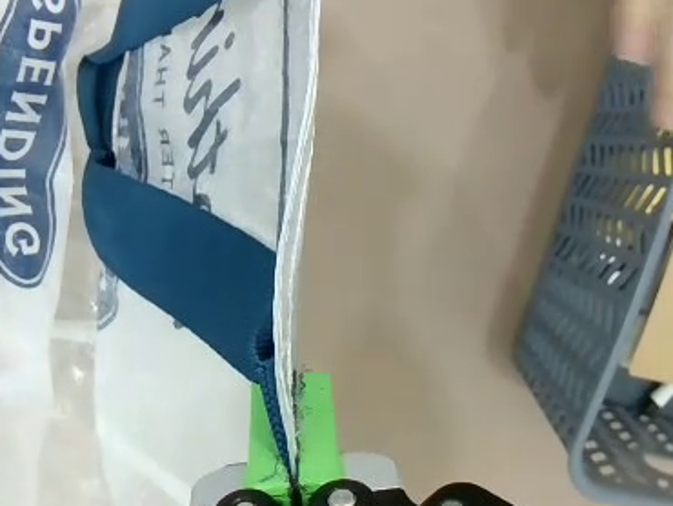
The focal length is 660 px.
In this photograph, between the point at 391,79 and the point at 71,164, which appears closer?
the point at 71,164

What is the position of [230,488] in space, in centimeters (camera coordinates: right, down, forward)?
(-1.9, 4.3, 11.3)

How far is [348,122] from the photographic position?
13.95 inches

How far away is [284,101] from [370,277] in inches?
9.60

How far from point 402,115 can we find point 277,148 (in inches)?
9.03

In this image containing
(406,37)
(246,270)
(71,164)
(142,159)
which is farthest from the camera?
(406,37)

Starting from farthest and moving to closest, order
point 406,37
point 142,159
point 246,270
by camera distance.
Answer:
point 406,37 → point 142,159 → point 246,270

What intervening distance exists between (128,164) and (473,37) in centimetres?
22.2

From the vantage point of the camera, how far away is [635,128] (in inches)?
10.89

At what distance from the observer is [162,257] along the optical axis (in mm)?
180

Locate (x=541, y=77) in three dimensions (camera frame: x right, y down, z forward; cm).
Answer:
(11.6, -10.0, 35.3)

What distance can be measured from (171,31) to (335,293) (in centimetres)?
22.2

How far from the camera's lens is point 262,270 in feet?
0.46

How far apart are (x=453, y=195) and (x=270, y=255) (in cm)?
24.0

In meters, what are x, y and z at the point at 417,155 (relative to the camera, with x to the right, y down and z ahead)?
(0.045, -0.054, 0.358)

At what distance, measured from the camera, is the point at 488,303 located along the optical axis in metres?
0.37

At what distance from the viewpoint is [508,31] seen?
13.71 inches

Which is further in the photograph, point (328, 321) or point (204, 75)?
point (328, 321)

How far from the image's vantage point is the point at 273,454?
12.0cm

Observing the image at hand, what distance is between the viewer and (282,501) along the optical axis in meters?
0.11

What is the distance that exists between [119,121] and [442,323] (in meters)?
0.23

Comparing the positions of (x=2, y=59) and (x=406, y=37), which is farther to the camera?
(x=406, y=37)

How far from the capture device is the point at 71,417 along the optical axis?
0.26 meters
